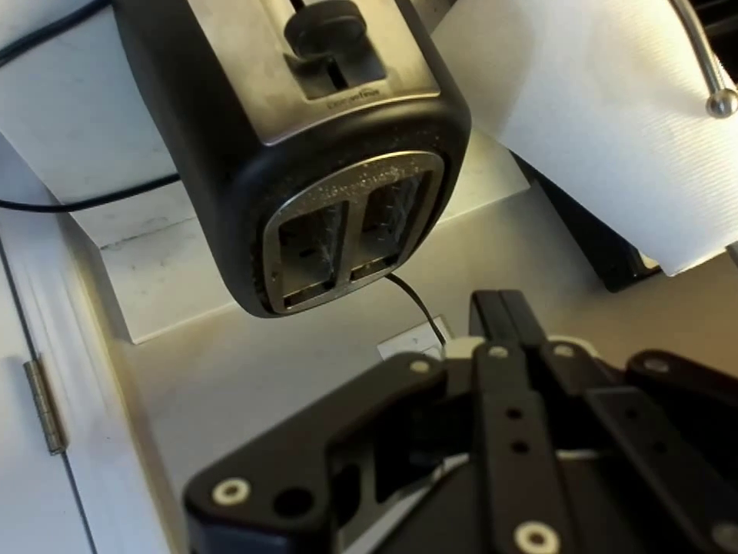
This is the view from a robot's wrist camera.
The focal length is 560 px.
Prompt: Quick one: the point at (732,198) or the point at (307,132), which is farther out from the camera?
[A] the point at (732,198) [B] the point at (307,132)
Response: [A] the point at (732,198)

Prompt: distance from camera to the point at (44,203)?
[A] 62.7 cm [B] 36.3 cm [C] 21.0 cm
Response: [A] 62.7 cm

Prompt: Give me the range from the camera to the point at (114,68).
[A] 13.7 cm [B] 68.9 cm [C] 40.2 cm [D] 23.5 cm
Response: [C] 40.2 cm

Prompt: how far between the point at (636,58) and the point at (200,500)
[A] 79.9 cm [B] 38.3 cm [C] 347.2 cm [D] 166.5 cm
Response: [B] 38.3 cm

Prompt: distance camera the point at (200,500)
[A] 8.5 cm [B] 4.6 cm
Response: [A] 8.5 cm

